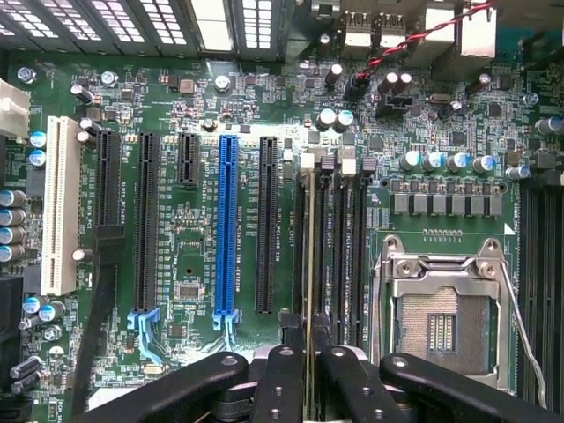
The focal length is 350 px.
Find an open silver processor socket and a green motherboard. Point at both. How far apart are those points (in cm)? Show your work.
Open silver processor socket: pixel (441, 317), depth ≈ 18.6 cm
Green motherboard: pixel (203, 246), depth ≈ 18.2 cm
Gap in the image plane ≈ 13.3 cm
Depth gap = 18.6 - 18.2 = 0.4 cm
Total distance = √(gap in the image plane² + depth gap²) = √(13.3² + 0.4²) = 13.3 cm
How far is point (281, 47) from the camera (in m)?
0.172
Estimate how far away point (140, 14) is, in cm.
14.7
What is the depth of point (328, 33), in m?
0.179
